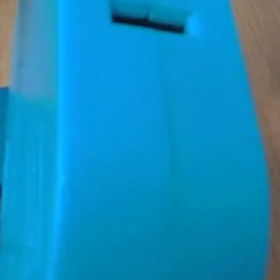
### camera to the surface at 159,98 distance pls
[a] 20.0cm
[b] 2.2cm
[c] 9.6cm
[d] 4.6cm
d

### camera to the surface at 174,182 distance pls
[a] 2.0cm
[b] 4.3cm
b

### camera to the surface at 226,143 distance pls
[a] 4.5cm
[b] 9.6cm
a

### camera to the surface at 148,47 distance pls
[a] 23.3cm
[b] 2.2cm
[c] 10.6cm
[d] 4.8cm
d

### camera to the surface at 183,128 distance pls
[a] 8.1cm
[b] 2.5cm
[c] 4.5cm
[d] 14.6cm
c

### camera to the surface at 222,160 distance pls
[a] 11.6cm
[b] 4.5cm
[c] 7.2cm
b

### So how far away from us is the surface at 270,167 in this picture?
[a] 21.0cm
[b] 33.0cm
a

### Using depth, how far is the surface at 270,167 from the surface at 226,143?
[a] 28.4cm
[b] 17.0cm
b

